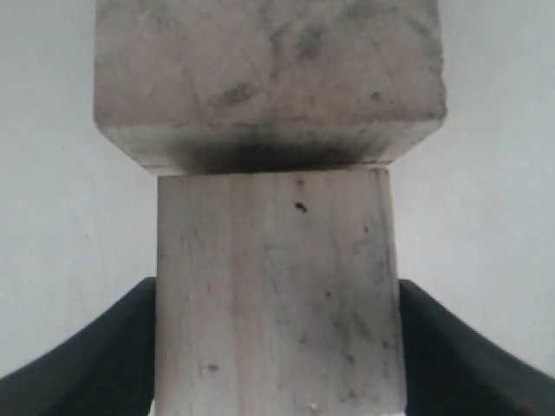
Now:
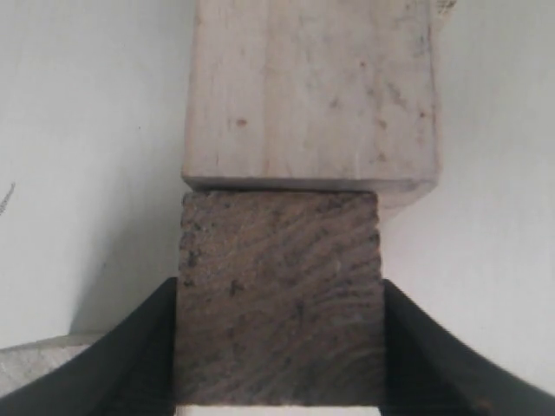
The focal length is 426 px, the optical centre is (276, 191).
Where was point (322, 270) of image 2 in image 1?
out of view
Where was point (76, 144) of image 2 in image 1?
[25, 256]
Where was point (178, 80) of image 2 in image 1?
[126, 182]
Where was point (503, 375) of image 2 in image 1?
on the gripper
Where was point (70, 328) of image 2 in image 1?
out of view
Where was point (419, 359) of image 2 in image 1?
on the gripper
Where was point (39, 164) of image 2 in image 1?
out of view
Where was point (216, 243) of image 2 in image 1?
out of view
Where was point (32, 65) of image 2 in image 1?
out of view
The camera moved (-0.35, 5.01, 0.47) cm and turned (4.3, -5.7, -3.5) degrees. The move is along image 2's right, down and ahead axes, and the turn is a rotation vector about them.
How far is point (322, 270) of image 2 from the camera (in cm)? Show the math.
Same point in image 1: out of view, so can't triangulate
Estimated depth ≈ 9.4 cm
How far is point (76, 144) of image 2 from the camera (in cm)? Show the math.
Same point in image 1: (25, 256)
Lens distortion: small
Without the rotation = (25, 256) rotated by (-4.3, 5.7, 3.5) degrees = (72, 271)
Parallax in y = 271 - 144 = 127 px
Pixels from centre = 271 - 191 = 80 px
Depth = (focal length * move down - pixels from centre * move ahead) / parallax = (426 * 5.01 - 80 * 0.47) / 127 = (2134.26 - 37.6) / 127 = 2096.66 / 127 = 16.5 cm
